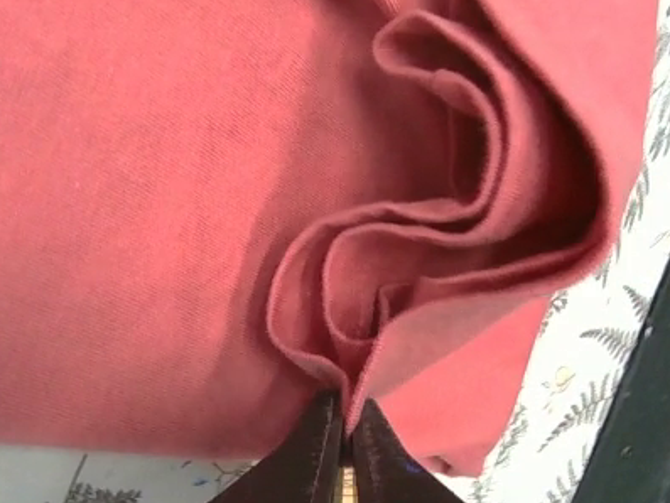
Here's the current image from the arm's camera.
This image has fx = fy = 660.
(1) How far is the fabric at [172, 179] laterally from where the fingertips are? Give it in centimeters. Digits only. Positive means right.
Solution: -3.4
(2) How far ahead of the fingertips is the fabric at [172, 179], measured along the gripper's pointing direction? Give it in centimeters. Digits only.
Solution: 2.3
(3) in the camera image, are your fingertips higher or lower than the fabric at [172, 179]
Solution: lower
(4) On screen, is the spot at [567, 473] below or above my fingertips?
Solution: below
